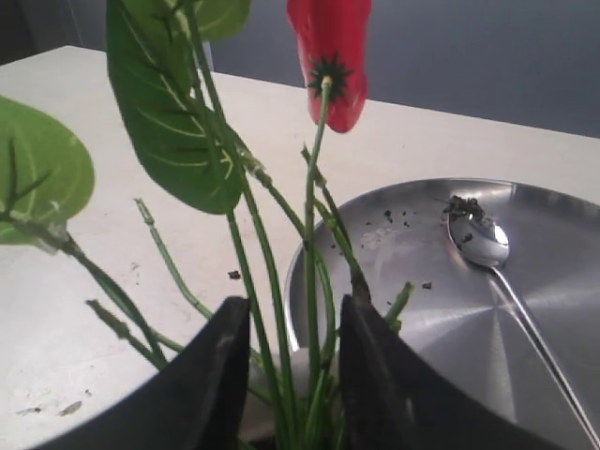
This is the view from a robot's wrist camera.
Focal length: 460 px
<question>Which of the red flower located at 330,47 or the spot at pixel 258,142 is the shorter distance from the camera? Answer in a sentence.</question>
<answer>Of the red flower located at 330,47 and the spot at pixel 258,142, the shallower in depth is the red flower located at 330,47.</answer>
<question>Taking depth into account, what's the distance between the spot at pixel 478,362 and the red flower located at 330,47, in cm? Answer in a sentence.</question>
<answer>From the spot at pixel 478,362 to the red flower located at 330,47 it is 19 cm.</answer>
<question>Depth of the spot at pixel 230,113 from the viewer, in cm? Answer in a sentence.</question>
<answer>Along the camera's viewing axis, the spot at pixel 230,113 is 57 cm out.</answer>
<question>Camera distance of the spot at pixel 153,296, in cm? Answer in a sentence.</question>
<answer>Relative to the camera, the spot at pixel 153,296 sits at a depth of 32 cm.</answer>
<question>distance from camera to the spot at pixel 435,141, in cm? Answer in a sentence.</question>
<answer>Seen from the camera, the spot at pixel 435,141 lies at a depth of 48 cm.</answer>
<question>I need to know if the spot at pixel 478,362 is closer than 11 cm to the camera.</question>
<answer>no</answer>
